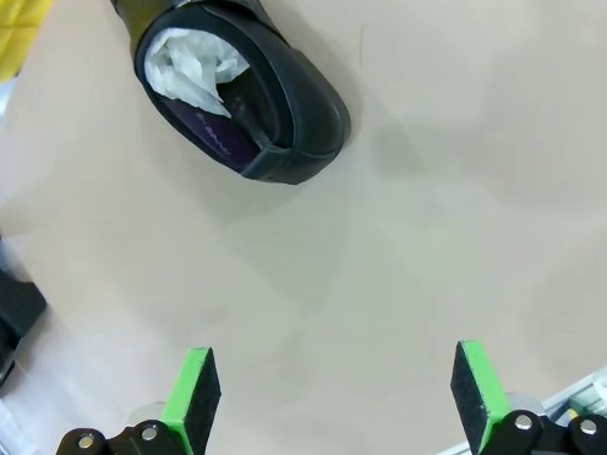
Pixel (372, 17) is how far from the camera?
roughly 27.6 centimeters
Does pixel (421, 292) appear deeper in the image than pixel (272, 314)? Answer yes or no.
no
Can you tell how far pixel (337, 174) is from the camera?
roughly 32.3 centimeters
